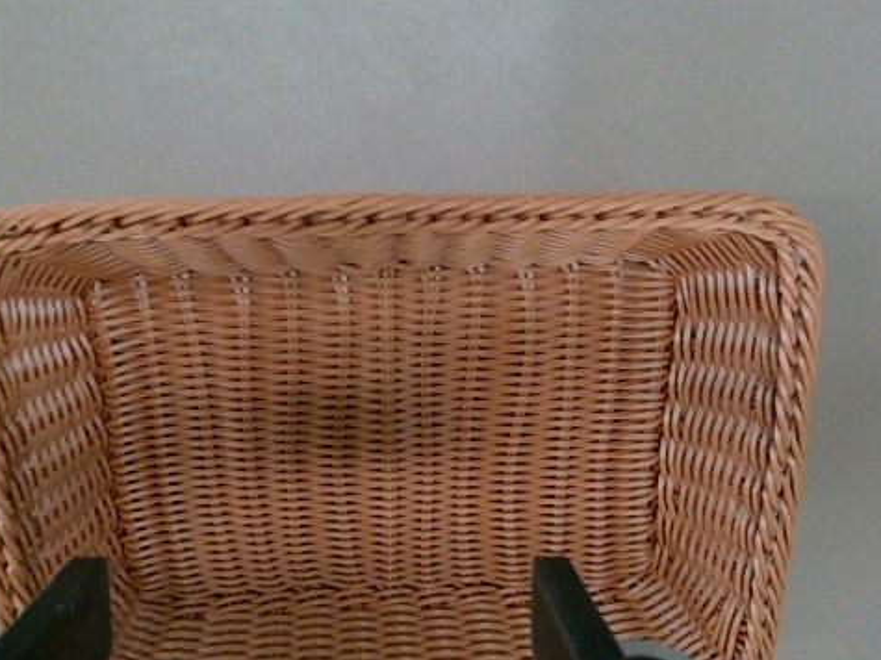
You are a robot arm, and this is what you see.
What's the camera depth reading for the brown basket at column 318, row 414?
0.35 metres
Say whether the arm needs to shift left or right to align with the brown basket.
Left
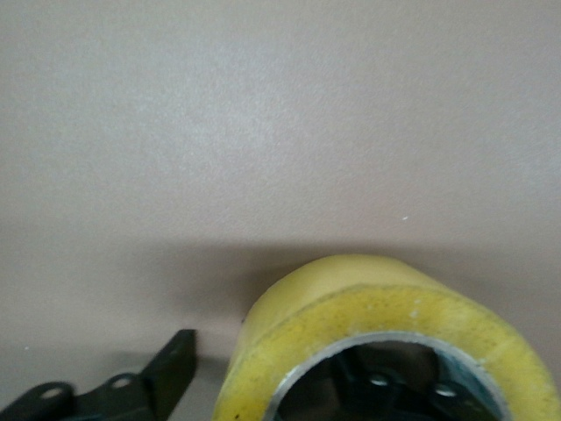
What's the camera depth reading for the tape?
0.10 metres
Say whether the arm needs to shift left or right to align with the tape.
Right
